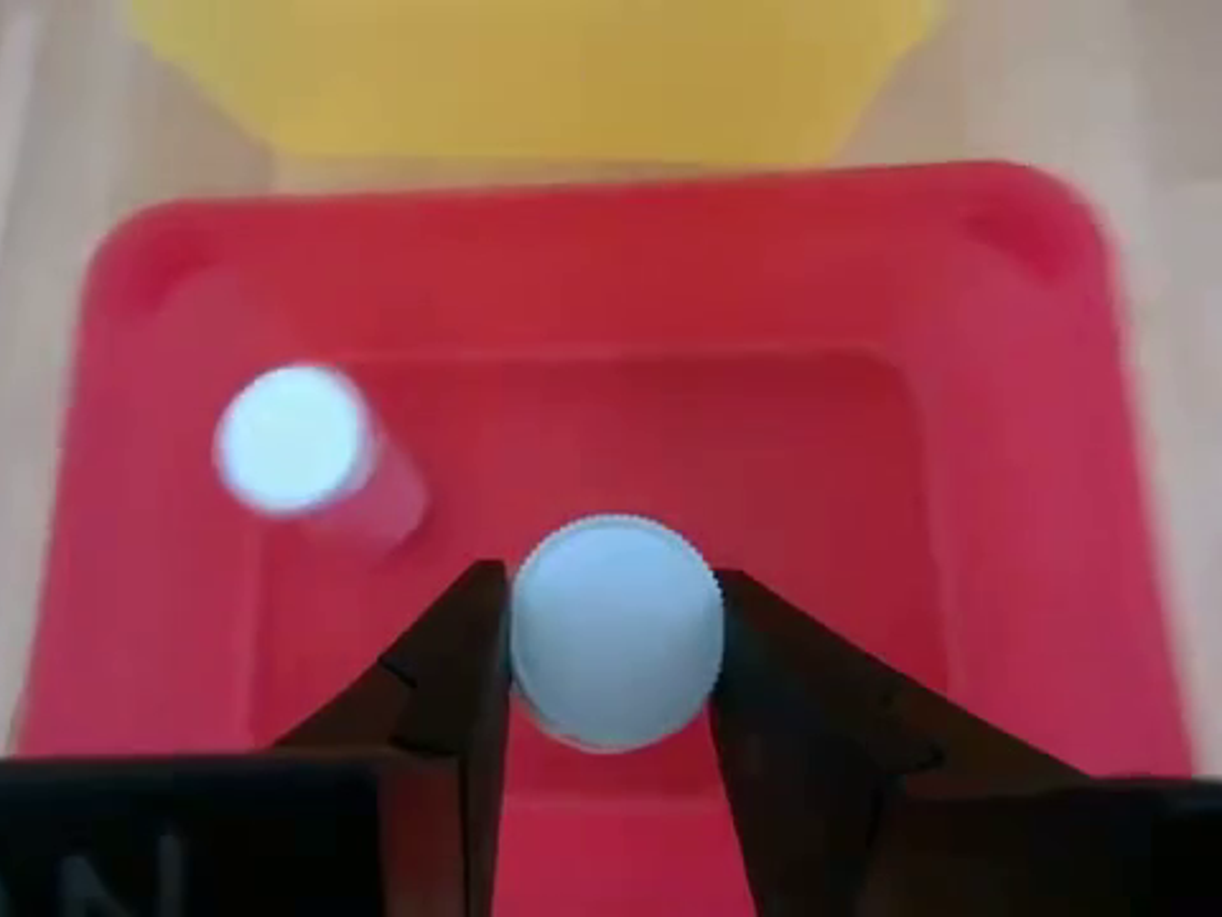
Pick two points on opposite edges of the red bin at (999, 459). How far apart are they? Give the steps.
True size ~ 18.4 cm
Opposite edges: (65, 450), (1136, 470)
Apparent size = sqrt((1136 - 65)**2 + (470 - 450)**2) = 1071 px
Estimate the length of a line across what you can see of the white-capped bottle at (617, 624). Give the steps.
True size ~ 2.7 cm
Opposite edges: (617, 515), (617, 752)
Apparent size = 752 - 515 = 237 px
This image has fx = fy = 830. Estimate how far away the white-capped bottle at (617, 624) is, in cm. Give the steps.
Distance = focal length * true size / apparent size = 830 * 2.7 / 237 = 9.5 cm
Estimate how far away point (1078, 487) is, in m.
0.143
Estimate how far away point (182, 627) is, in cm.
18.1
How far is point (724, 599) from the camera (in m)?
0.094
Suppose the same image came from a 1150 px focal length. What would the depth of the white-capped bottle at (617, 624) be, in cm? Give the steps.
Distance = focal length * true size / apparent size = 1150 * 2.7 / 237 = 13.1 cm
